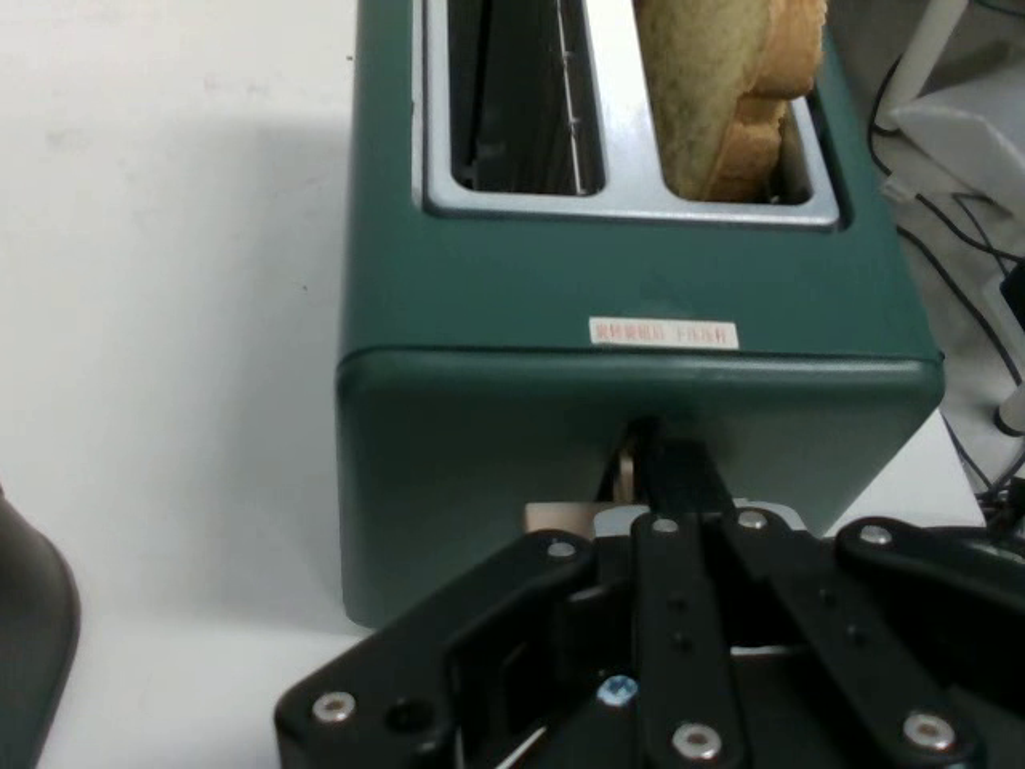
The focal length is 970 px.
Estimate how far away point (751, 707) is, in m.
0.112
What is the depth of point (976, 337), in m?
1.169
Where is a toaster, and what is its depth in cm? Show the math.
Pixel: (542, 303)
Edge pixels: (343, 312), (921, 312)
Size in pixels = 921 - 343 = 578 px
True size ~ 12.2 cm
Distance = focal length * true size / size in pixels = 970 * 12.2 / 578 = 20.5 cm
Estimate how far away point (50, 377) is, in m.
0.359
